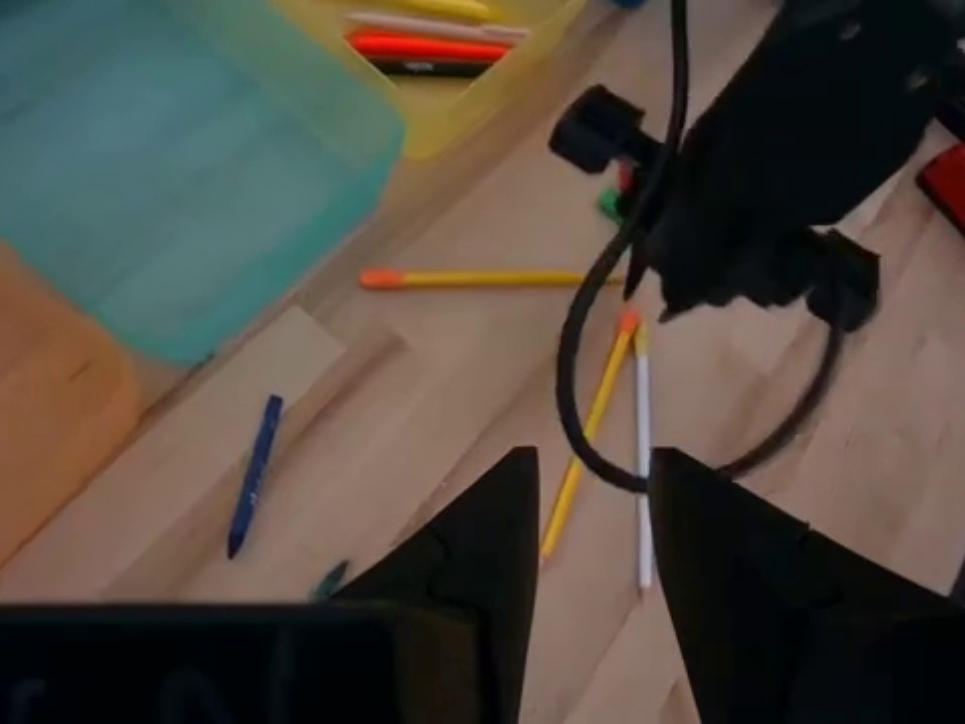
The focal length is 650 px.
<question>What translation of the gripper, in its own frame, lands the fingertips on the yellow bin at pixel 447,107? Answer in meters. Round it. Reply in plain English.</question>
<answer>The displacement from the fingertips to the yellow bin in the end-effector frame is 0.07m left, 0.07m up and 0.36m forward.</answer>
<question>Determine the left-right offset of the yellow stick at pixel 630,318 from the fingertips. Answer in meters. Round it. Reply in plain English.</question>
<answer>The side offset from the fingertips to the yellow stick at pixel 630,318 works out to 0.05m right.</answer>
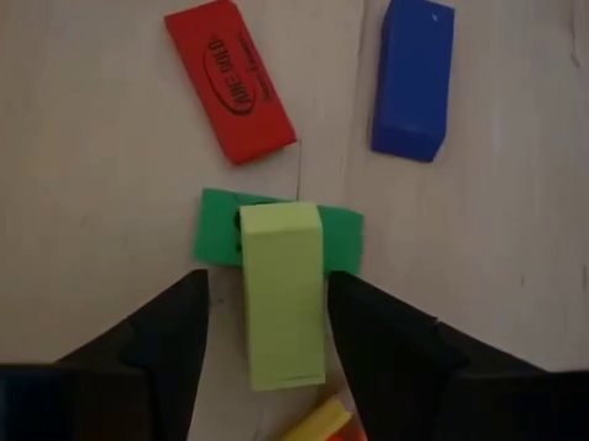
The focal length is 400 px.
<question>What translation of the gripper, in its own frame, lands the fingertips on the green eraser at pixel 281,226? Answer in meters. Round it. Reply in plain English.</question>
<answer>The displacement from the fingertips to the green eraser at pixel 281,226 in the end-effector frame is 0.00m right, 0.02m up and 0.01m back.</answer>
